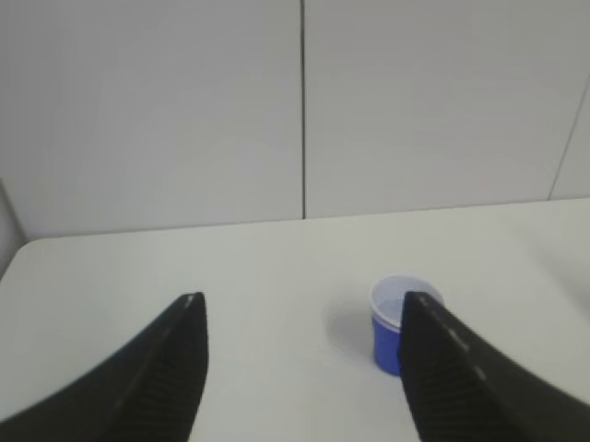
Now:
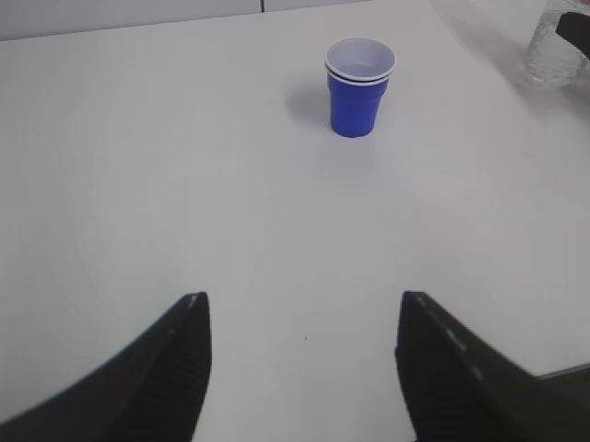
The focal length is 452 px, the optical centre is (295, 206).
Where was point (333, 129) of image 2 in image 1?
[375, 361]
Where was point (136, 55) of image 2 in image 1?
[179, 259]
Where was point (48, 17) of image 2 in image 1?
[102, 217]
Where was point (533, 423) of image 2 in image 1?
on the gripper
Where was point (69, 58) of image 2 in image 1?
[114, 259]
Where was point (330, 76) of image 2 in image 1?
[375, 318]
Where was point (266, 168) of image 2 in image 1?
[300, 412]
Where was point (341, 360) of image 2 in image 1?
out of view
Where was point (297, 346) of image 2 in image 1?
out of view
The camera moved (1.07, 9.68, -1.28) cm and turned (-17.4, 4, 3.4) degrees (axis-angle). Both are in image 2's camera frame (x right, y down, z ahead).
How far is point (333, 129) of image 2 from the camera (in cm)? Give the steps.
Same point in image 1: (375, 361)
Lens distortion: small
Without the rotation = (375, 361) rotated by (17.4, -4, -3.4) degrees = (344, 214)
Parallax in y = 214 - 129 = 85 px
Pixels from centre = 214 - 206 = 8 px
Depth = (focal length × move down - pixels from centre × move ahead) / parallax = (452 × 9.68 - 8 × (-1.28)) / 85 = (4375.36 - (-10.24)) / 85 = 4385.6 / 85 = 51.6 cm
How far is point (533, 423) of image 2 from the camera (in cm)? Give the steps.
Same point in image 1: it moves with the camera, so can't triangulate
Depth by eye ≈ 6.4 cm
